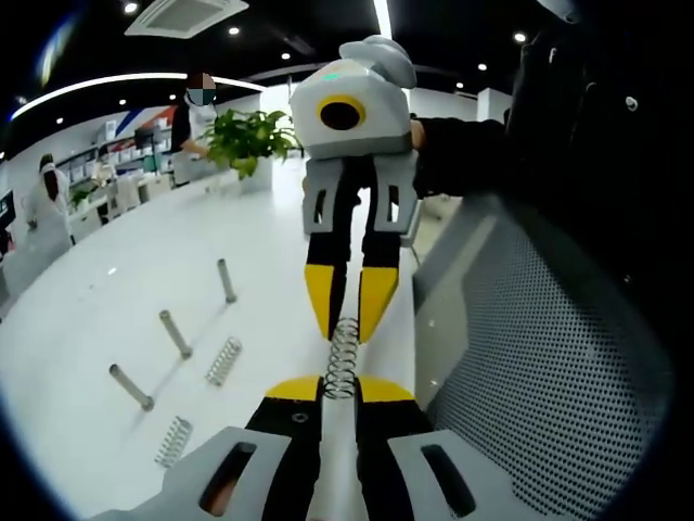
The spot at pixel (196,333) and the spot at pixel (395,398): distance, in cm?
Just about 22.9 cm.
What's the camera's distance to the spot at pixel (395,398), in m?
Its depth is about 0.079 m.
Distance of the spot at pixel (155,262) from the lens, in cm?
It's about 33.5 cm away.
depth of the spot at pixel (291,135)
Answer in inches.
The camera is 28.0 in from the spot at pixel (291,135).
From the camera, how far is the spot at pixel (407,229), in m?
Looks like 0.135 m.
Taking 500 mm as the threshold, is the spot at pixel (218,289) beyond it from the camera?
no
